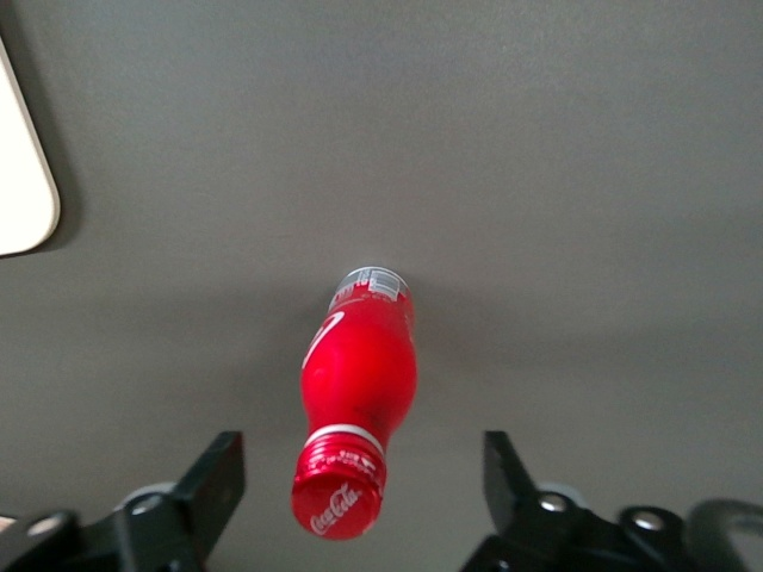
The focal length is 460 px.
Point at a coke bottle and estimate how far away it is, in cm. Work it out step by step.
Location: (355, 395)
Edges: (303, 399), (410, 407)
Apparent size = sqrt((410 - 303)^2 + (407 - 399)^2) = 107 px
Actual size: about 4.0 cm
Distance from the camera = focal length * actual size / apparent size = 460 * 4.0 / 107 = 17.2 cm
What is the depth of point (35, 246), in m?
0.28
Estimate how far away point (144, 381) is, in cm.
31.3
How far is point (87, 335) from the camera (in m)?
0.30
